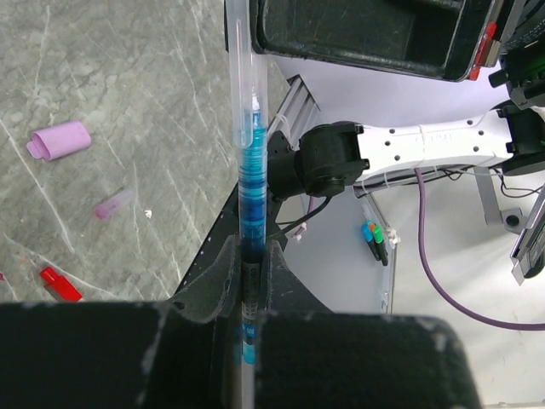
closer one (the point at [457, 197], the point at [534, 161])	the point at [534, 161]
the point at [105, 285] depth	28.8 cm
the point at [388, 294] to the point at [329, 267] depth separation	22.0 cm
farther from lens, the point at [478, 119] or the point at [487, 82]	the point at [487, 82]
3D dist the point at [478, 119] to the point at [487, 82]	25.7 cm
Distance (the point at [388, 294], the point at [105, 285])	72.2 cm
